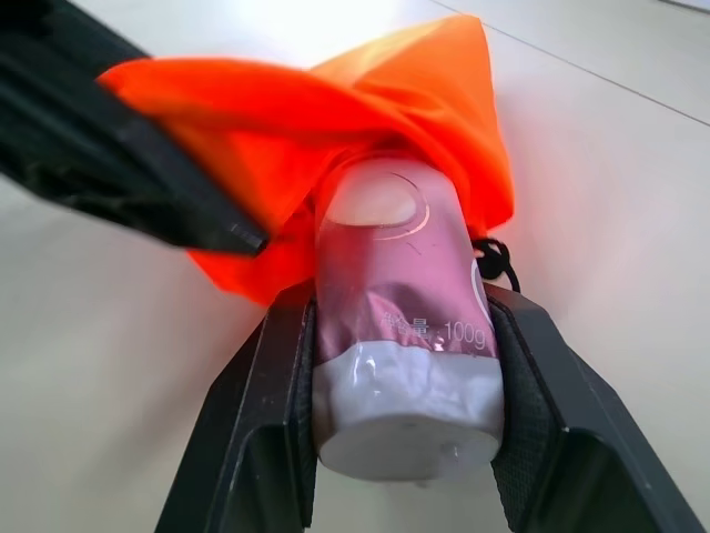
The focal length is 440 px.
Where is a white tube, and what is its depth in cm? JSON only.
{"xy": [399, 334], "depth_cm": 6.5}
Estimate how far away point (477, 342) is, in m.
0.067
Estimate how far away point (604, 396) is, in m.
0.059
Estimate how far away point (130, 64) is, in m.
0.078
